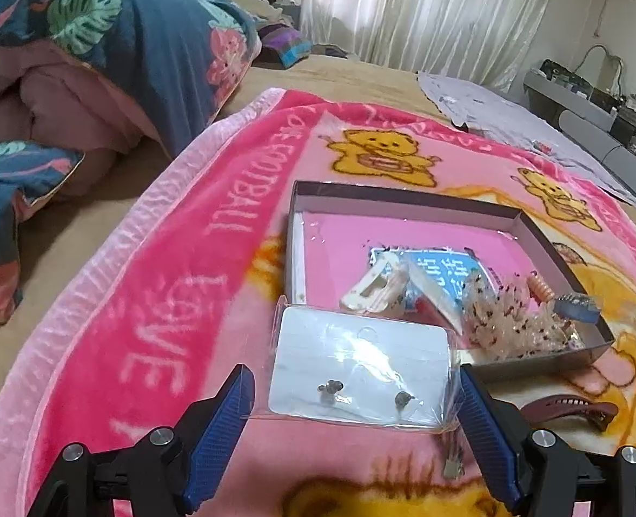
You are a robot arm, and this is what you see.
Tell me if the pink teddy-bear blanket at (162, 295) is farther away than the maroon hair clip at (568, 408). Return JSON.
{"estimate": true}
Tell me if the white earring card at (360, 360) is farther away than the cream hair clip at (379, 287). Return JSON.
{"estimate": false}
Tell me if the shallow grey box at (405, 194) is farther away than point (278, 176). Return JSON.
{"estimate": false}
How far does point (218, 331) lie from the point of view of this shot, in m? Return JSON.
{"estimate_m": 0.243}
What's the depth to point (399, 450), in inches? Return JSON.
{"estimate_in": 7.1}
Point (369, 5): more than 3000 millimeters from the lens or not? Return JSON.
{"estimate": false}
